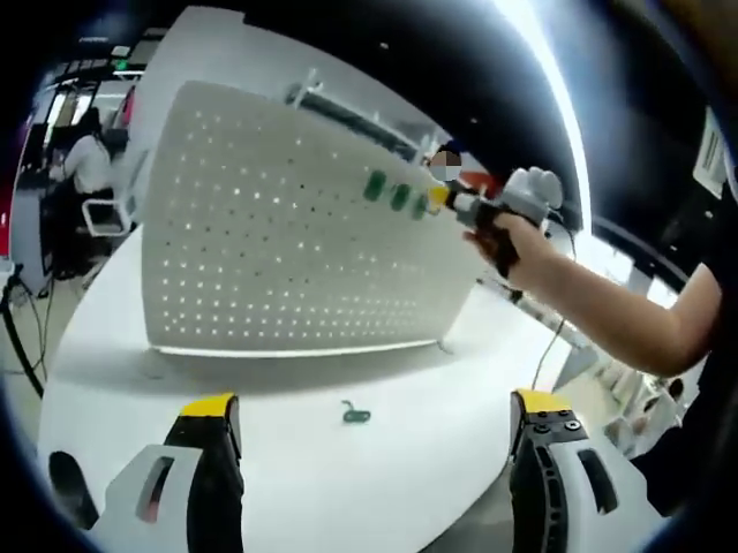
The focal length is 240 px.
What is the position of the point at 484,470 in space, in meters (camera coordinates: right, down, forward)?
(0.190, 0.320, 0.291)

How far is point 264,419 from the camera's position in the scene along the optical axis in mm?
269

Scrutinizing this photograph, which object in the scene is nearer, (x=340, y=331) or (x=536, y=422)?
(x=536, y=422)

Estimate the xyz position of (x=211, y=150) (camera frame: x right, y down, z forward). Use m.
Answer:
(-0.178, -0.146, 0.198)

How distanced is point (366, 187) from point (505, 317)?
1318mm

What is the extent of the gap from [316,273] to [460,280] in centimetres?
38.6

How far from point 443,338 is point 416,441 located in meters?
0.42

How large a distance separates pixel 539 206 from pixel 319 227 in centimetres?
28.7

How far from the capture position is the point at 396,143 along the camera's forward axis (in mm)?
2655

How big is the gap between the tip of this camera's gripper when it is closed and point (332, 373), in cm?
31.8

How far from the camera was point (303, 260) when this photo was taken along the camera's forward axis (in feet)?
1.11

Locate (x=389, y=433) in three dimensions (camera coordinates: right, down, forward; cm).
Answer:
(2.5, 23.6, 32.9)

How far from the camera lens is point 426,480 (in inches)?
10.14

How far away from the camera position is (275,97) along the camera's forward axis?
190.7 centimetres

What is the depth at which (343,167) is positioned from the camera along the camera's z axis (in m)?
0.30

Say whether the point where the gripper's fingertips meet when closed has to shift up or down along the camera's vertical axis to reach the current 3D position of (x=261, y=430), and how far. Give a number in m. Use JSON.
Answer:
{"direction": "down", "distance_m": 0.141}

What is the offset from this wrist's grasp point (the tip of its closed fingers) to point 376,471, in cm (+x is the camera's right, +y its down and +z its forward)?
(0.7, 20.3, 13.2)

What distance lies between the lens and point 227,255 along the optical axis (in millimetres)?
270

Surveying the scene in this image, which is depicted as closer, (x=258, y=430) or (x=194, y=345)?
(x=258, y=430)

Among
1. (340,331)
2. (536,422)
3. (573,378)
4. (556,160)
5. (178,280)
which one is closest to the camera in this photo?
(536,422)

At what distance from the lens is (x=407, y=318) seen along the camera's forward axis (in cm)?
54.5

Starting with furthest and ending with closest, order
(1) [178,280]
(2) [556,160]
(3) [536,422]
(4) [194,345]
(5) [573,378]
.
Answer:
(2) [556,160] > (5) [573,378] > (4) [194,345] > (1) [178,280] > (3) [536,422]

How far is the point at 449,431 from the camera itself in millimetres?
368

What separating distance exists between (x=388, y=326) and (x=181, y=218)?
43.1cm

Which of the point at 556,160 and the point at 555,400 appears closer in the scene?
the point at 555,400

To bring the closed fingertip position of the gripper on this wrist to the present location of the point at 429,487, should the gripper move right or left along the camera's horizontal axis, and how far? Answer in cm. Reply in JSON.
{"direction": "right", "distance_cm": 8.2}

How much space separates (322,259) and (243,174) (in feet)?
0.55
